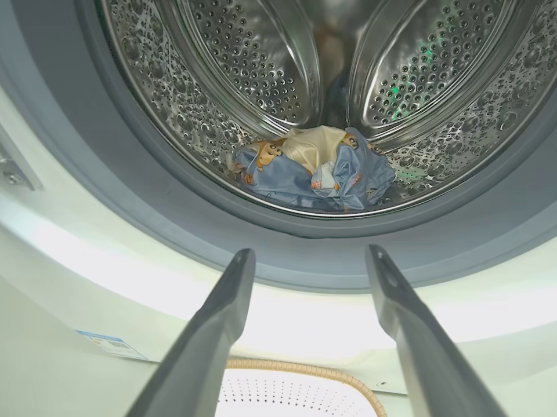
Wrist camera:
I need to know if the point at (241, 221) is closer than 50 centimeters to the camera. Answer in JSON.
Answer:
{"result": true}
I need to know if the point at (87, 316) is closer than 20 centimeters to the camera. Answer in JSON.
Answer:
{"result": false}
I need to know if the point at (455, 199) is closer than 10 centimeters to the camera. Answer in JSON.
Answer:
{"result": false}
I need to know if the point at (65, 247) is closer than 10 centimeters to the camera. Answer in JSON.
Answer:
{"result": false}
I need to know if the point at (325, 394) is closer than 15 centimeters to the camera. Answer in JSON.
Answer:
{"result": false}
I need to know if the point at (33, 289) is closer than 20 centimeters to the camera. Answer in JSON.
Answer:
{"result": false}
